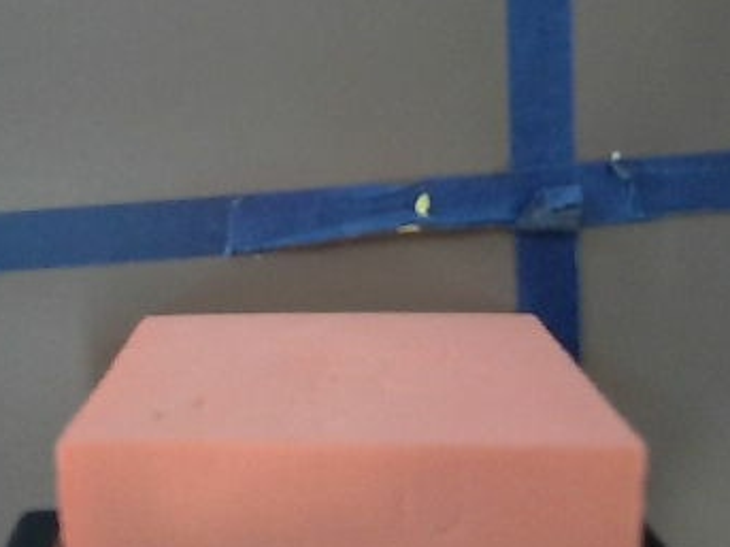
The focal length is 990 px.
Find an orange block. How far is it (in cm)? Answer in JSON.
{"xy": [316, 503], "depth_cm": 10.3}
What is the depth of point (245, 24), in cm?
15.7
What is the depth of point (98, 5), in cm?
15.9
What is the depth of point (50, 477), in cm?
16.8
